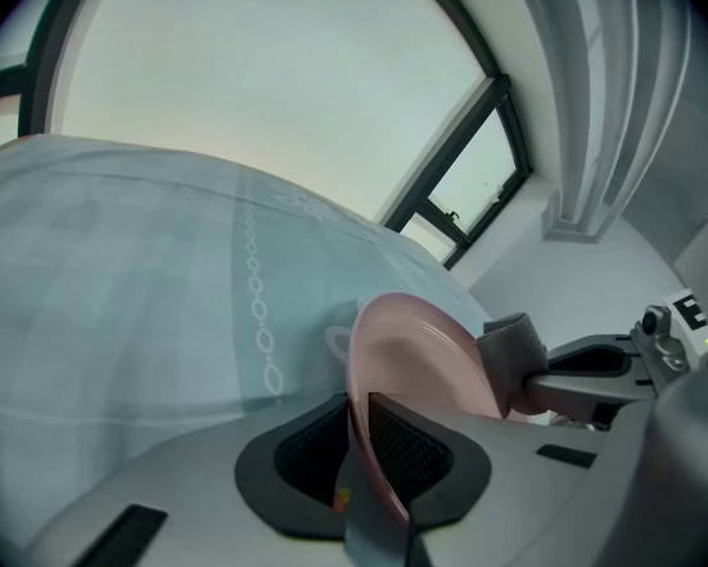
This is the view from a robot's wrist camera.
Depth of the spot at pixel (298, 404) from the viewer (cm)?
The depth is 10.0 cm.
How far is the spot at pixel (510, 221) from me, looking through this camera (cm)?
The camera is 127.3 cm from the spot at pixel (510, 221).
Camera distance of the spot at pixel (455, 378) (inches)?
7.2 in, roughly.
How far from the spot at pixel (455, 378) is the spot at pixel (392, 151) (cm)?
Around 98.3 cm, point to point.
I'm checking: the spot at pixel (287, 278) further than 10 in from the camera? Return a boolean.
false
